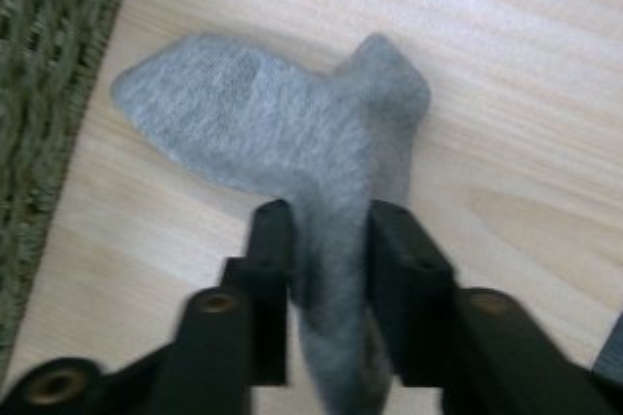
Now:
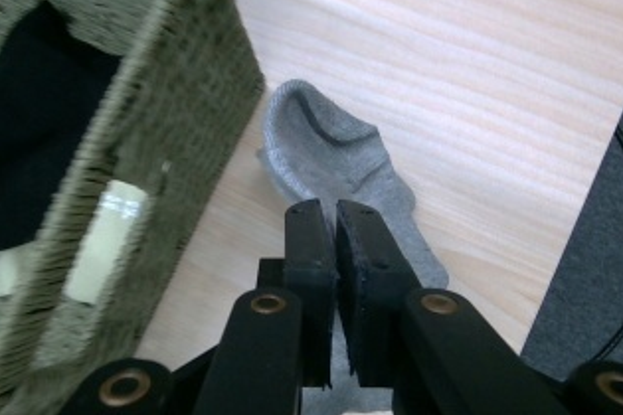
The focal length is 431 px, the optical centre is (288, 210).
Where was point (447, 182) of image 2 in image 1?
[487, 67]
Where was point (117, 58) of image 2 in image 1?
out of view
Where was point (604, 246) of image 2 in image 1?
out of view
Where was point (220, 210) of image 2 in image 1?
[100, 142]
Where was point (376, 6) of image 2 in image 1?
out of view
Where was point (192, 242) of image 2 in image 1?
[64, 197]
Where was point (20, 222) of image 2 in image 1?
out of view
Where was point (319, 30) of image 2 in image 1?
out of view
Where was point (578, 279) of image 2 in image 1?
hidden
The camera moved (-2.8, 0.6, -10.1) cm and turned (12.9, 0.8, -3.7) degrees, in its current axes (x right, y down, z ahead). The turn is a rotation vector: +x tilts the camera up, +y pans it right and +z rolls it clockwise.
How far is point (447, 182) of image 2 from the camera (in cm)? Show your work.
In image 1: (487, 67)
Lens distortion: small
Corrected for the turn = (487, 67) rotated by (-12.9, -0.8, 3.7) degrees = (477, 181)
Parallax in x = 477 - 447 = 30 px
Pixels from centre = 477 - 288 = 189 px
Depth = (focal length * move right - pixels from centre * move ahead) / parallax = (431 * (-2.8) - 189 * (-10.1)) / 30 = (-1206.8 - (-1908.9)) / 30 = 702.1 / 30 = 23.4 cm
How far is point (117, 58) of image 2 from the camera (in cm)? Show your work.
In image 1: out of view, so can't triangulate
Depth: about 26.0 cm
